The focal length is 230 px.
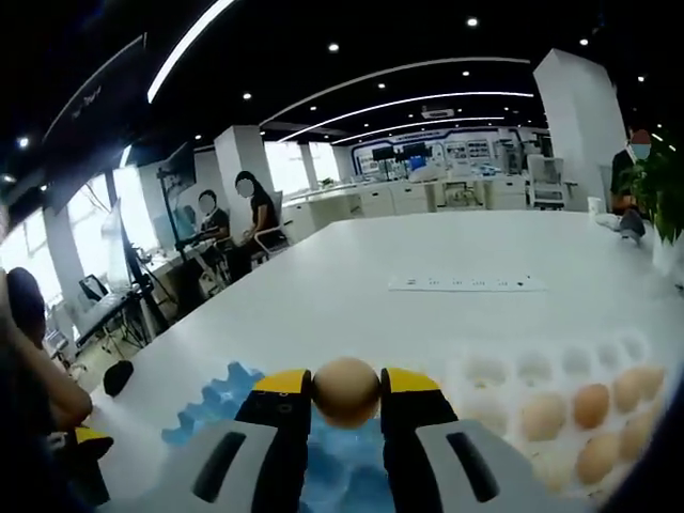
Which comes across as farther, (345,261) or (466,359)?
(345,261)

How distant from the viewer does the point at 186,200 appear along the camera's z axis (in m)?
3.801

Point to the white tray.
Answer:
(556, 374)

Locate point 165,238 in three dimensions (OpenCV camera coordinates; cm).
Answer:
(-323.0, -47.2, 307.4)

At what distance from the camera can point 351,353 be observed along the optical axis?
0.905 ft

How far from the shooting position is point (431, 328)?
281 mm

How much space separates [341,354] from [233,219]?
15.415 ft

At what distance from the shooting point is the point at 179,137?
2.902m

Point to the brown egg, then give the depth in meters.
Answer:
(345,389), 0.097 meters

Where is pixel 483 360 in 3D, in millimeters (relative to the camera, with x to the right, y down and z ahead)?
(154, 107, 202)

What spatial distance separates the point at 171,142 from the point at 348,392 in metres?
5.024

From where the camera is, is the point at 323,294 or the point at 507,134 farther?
the point at 507,134

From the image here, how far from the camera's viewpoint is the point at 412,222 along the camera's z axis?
2.587ft

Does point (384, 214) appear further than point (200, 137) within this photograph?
No

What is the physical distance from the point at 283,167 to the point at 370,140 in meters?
2.663

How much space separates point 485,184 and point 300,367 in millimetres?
3020

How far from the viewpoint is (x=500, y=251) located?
1.402 feet

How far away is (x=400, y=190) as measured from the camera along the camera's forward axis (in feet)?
8.066

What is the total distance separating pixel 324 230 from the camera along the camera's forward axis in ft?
3.198
